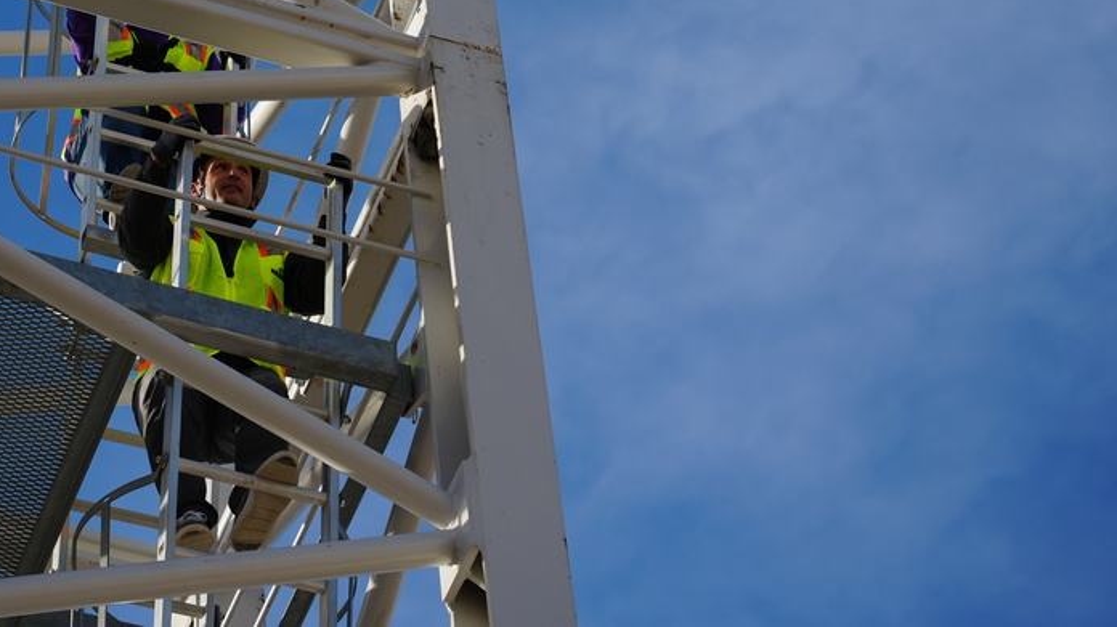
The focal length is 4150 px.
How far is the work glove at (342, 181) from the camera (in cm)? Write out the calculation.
Edges: (339, 152), (344, 208)
Real size ≈ 15.8 cm
Size in pixels = √((344 − 339)² + (208 − 152)²) = 56 px
Distance = focal length × real size / size in pixels = 4150 × 15.8 / 56 = 1170.9 cm
